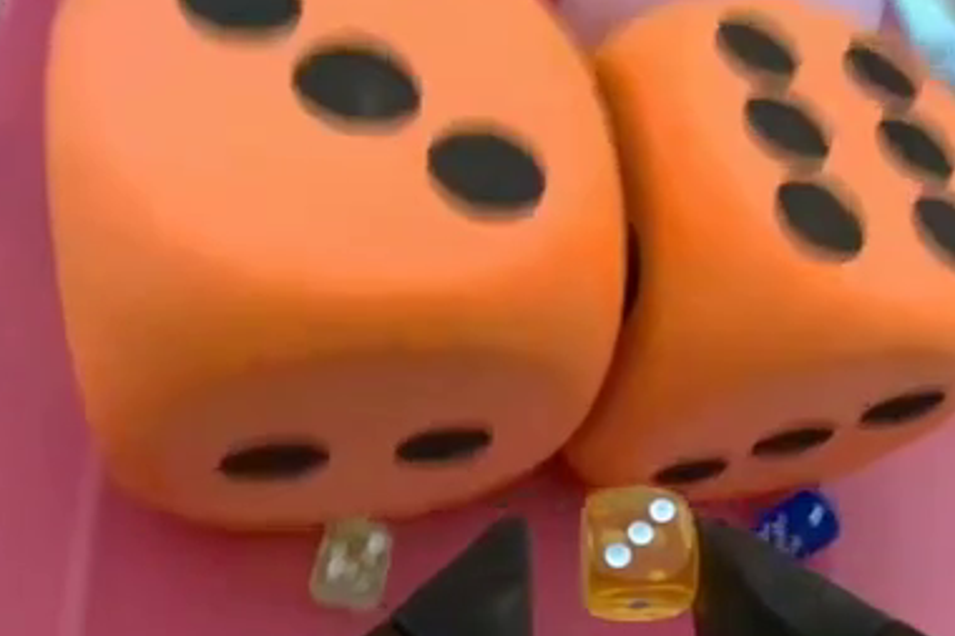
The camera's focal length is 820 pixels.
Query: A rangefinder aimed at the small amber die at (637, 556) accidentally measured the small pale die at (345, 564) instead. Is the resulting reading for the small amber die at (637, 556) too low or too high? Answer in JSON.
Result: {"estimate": "too high"}
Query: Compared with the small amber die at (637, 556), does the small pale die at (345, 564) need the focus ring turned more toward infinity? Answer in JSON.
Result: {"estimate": "yes"}
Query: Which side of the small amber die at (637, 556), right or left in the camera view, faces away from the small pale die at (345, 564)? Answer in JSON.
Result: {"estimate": "right"}
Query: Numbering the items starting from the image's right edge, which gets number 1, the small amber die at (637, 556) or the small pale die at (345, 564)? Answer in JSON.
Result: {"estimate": "the small amber die"}
